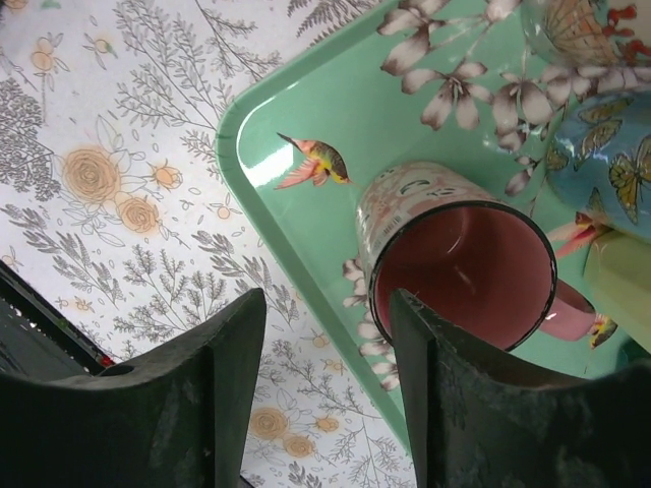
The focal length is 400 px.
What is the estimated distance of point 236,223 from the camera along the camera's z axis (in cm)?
30.1

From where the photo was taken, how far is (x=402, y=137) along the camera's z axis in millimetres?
274

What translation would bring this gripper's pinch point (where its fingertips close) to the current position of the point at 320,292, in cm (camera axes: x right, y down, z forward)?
(-0.5, 1.6, 16.9)

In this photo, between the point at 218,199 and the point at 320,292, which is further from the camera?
the point at 320,292

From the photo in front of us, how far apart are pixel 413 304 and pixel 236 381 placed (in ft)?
0.18

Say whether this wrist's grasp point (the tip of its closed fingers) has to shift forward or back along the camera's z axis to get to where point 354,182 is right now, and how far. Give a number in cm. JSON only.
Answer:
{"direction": "forward", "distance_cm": 13.7}

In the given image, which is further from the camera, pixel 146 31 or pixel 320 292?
pixel 320 292

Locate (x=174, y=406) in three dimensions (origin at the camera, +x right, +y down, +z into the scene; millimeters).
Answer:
(-25, 25, 63)

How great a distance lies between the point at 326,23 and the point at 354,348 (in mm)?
243

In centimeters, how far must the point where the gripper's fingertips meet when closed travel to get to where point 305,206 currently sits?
15.3

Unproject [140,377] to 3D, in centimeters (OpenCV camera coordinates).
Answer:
(-3.3, 2.3, 7.0)

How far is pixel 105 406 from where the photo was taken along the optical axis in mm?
46

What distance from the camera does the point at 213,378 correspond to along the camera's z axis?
8.2 centimetres

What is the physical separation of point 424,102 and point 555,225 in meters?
0.14

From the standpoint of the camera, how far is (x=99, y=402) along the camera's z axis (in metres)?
0.04

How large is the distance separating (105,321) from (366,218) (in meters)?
0.24

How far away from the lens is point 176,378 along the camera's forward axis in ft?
0.23

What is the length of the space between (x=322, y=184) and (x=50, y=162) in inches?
7.74

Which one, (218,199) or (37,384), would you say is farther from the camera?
(218,199)

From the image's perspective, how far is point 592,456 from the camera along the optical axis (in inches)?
1.52

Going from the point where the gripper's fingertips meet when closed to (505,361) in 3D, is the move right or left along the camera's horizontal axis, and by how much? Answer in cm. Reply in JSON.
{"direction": "right", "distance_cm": 3.7}

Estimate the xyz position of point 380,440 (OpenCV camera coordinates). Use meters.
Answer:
(0.049, 0.185, 0.381)

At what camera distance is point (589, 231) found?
29.9 cm

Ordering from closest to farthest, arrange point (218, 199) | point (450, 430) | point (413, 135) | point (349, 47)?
point (450, 430)
point (349, 47)
point (413, 135)
point (218, 199)

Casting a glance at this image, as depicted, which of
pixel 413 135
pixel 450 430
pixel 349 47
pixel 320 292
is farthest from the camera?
pixel 320 292

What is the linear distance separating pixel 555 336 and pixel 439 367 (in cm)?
30.5

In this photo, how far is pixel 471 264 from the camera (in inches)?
10.03
